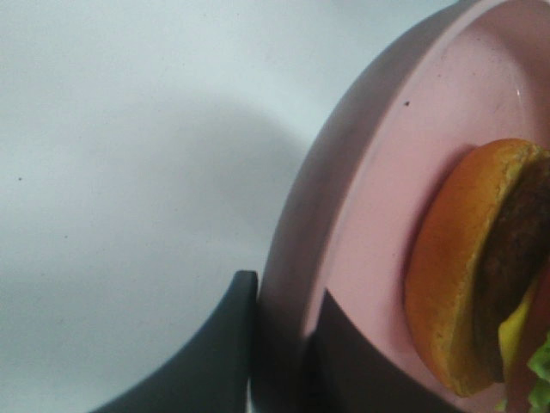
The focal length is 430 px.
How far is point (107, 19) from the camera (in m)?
0.217
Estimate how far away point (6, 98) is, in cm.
19.6
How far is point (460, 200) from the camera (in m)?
0.149
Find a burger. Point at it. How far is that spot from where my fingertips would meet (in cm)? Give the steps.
Where the fingertips would meet: at (276, 302), depth ≈ 12.0 cm
Burger: at (455, 275), depth ≈ 14.2 cm
Ahead = object depth − fingertip depth = 14.2 − 12.0 = 2.2 cm
Right of the fingertips ≈ 5.9 cm
Down from the fingertips ≈ -0.4 cm
Total distance = √(ahead² + right² + down²) = √(2.2² + 5.9² + (-0.4)²) = 6.3 cm
